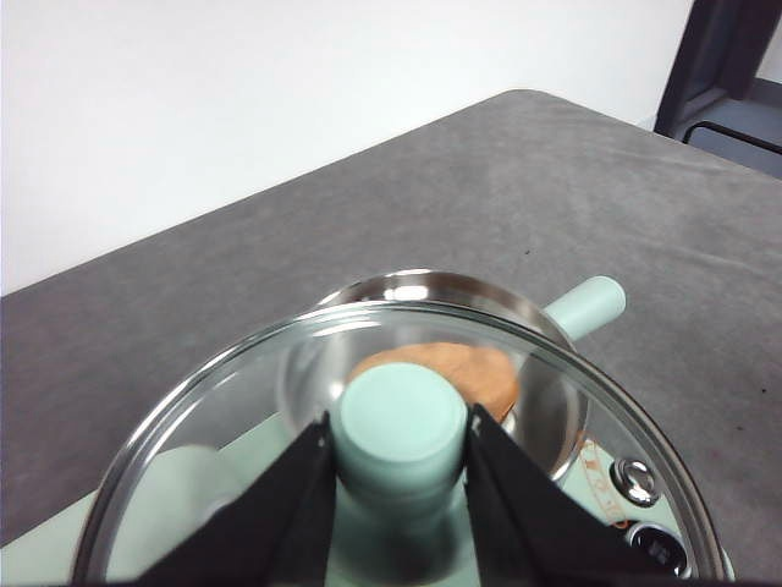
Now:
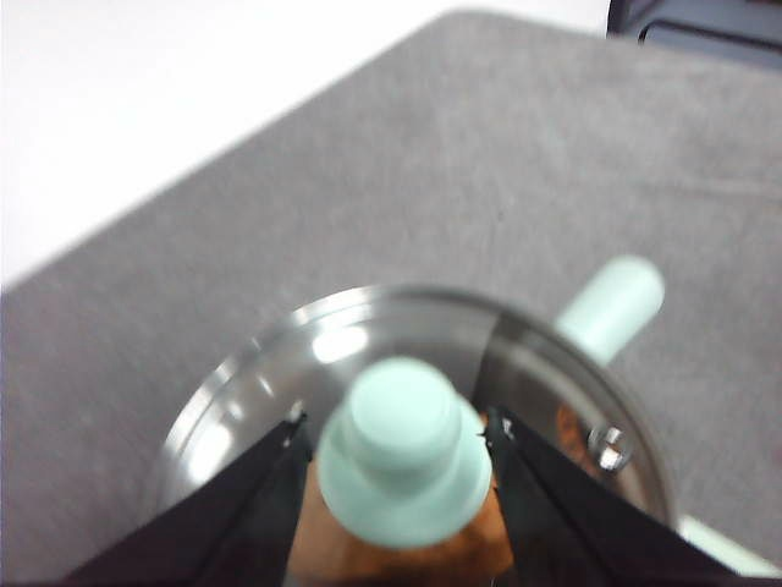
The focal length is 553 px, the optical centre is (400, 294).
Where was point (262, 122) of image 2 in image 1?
[348, 154]
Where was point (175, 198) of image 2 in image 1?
[273, 200]
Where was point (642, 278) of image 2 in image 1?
[612, 290]
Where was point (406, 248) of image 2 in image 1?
[448, 264]
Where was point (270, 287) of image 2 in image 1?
[339, 275]
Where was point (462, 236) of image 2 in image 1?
[494, 262]
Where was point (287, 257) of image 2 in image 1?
[355, 255]
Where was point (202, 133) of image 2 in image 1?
[302, 154]
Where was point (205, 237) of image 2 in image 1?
[294, 231]
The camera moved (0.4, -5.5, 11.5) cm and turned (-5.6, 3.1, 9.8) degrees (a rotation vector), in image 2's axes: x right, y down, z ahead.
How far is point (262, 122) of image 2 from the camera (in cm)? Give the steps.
Same point in image 1: (348, 154)
Lens distortion: small
With the camera's turn undone = (348, 154) rotated by (5.6, -3.1, -9.8) degrees = (287, 108)
Parallax in x = 287 - 262 = 25 px
Pixels from centre = 287 - 400 = -113 px
Depth = (focal length · move right - pixels from centre · move ahead) / parallax = (553 · 0.4 - (-113) · 11.5) / 25 = (221.2 - (-1299.5)) / 25 = 1520.7 / 25 = 60.8 cm
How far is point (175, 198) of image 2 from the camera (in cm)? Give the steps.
Same point in image 1: (273, 200)
Lens distortion: small
With the camera's turn undone = (273, 200) rotated by (5.6, -3.1, -9.8) degrees = (219, 168)
Parallax in x = 219 - 175 = 44 px
Pixels from centre = 219 - 400 = -181 px
Depth = (focal length · move right - pixels from centre · move ahead) / parallax = (553 · 0.4 - (-181) · 11.5) / 44 = (221.2 - (-2081.5)) / 44 = 2302.7 / 44 = 52.3 cm
